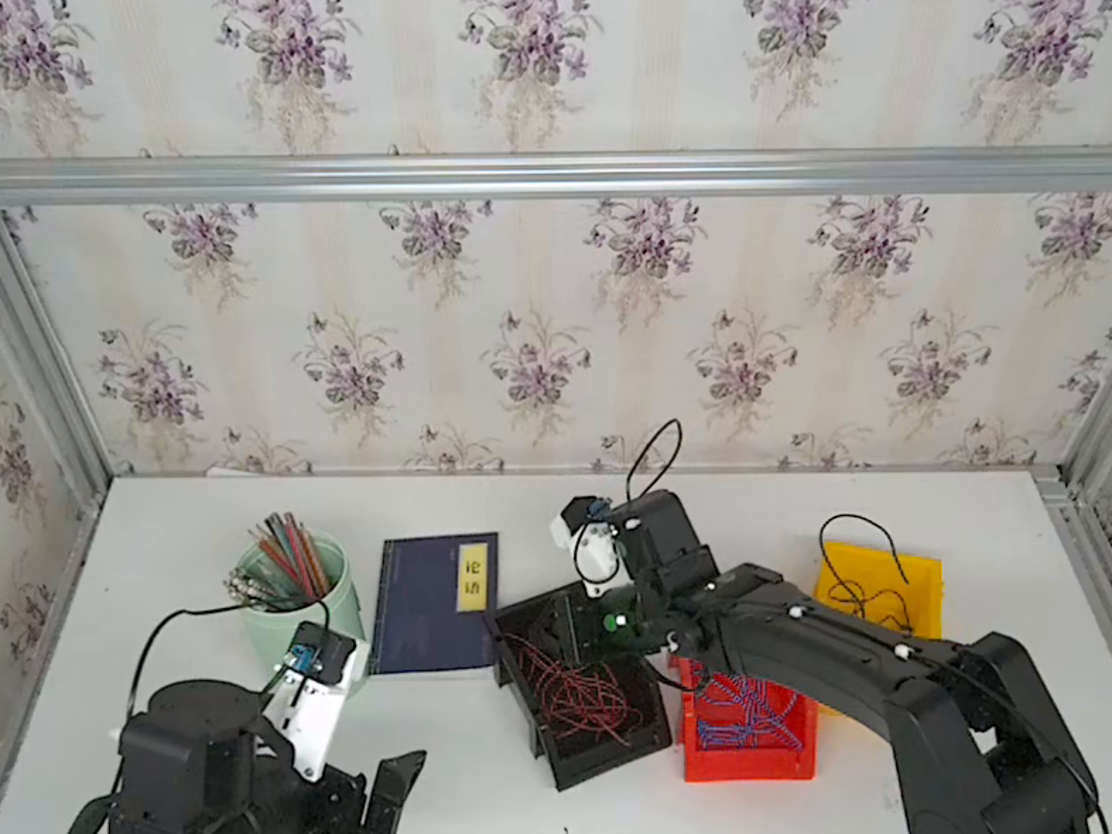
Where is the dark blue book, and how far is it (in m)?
(438, 600), 1.095 m
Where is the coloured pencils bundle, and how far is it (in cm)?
(284, 566), 97.7 cm
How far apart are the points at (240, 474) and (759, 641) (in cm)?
77.3
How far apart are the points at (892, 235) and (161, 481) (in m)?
0.88
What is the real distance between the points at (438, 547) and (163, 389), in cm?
37.2
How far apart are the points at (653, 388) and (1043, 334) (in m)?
0.43
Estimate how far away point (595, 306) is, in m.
1.11
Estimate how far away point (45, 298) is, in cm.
109.1
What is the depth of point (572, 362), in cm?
116.9
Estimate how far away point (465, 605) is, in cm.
109.3
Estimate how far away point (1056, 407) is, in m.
1.22
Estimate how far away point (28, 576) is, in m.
1.12
